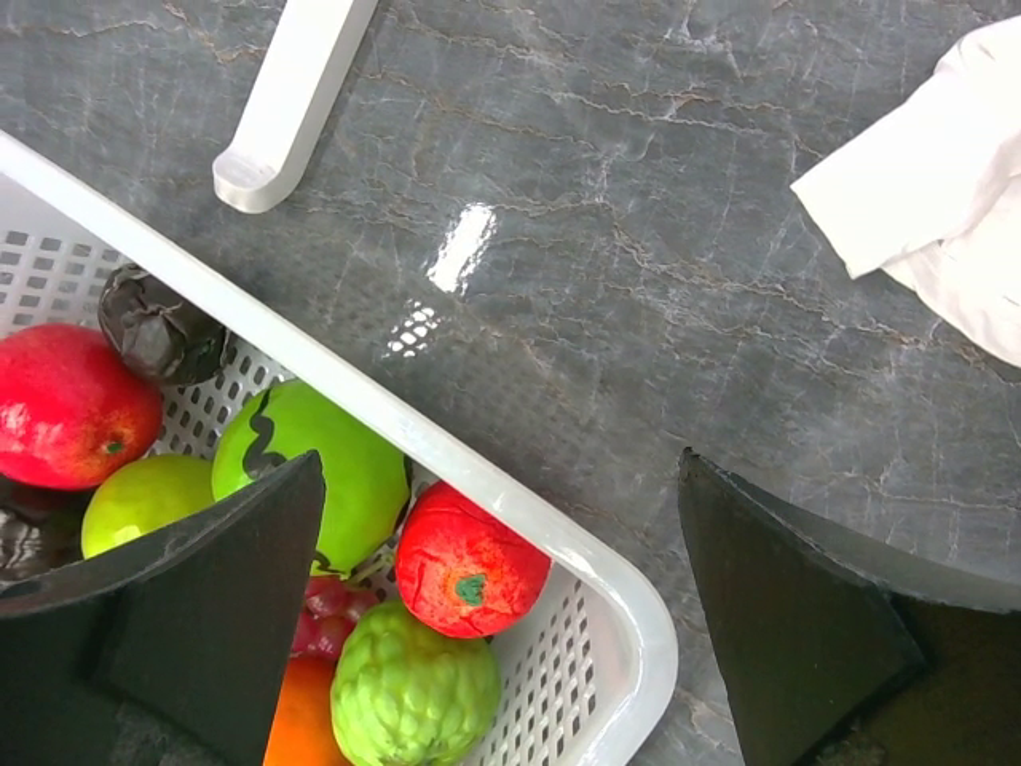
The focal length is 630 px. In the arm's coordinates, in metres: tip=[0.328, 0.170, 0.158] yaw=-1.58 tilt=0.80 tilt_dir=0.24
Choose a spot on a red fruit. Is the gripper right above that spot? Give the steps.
Red fruit: at (80, 415)
Spot straight below the gripper: (580, 399)
Error right in the picture ≈ -0.214 m
Error up in the picture ≈ -0.004 m
Picture right, in the arm's axes = (cos(yaw), sin(yaw)) = (cos(-1.58), sin(-1.58)) = (-0.009, -1.000)
Picture up, in the arm's axes = (-sin(yaw), cos(yaw)) = (1.000, -0.009)
Move = error right × picture right + error up × picture up = -0.214 × (-0.009, -1.000) + (-0.004) × (1.000, -0.009) = (-0.002, 0.214) m
New position = tip + move = (0.328, 0.170) + (-0.002, 0.214) = (0.326, 0.384) m
Length of the move = √((-0.002)² + 0.214²) = 0.214 m
Lined up (within 0.02 m)? 0.214 ≥ 0.02, so no
